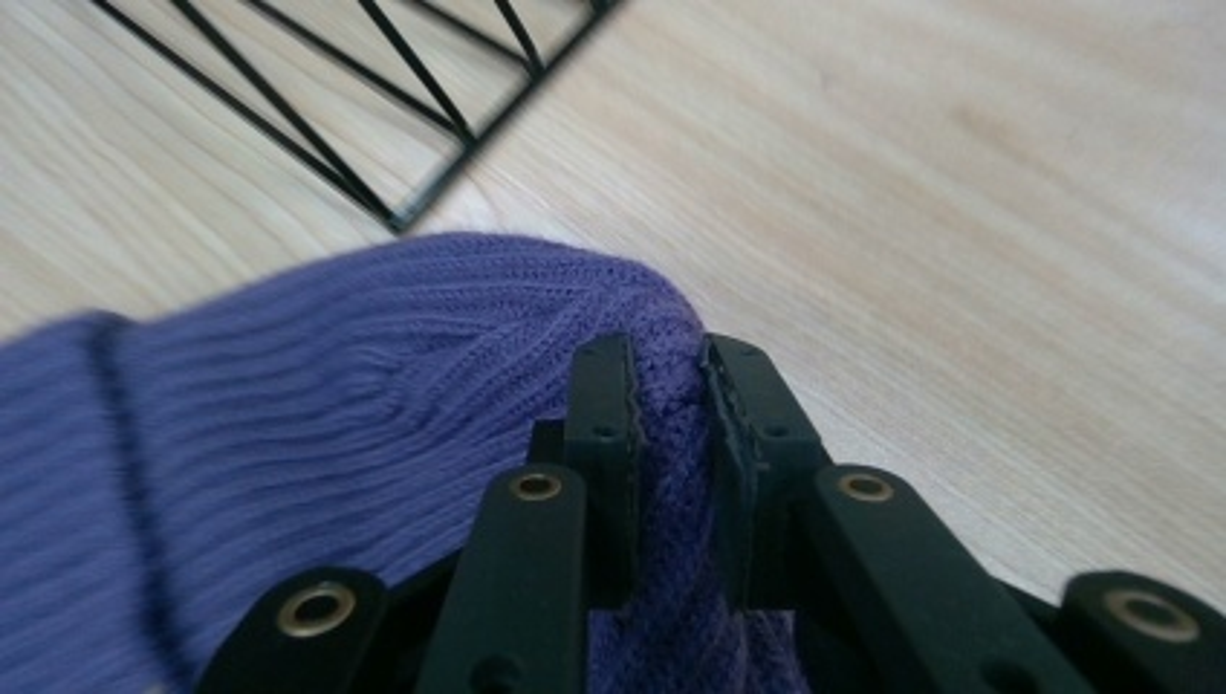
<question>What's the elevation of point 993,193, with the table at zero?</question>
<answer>It's 0.00 metres up.</answer>
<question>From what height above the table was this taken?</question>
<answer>It's 0.15 metres up.</answer>
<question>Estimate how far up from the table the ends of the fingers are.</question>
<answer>The drop is 0.04 metres.</answer>
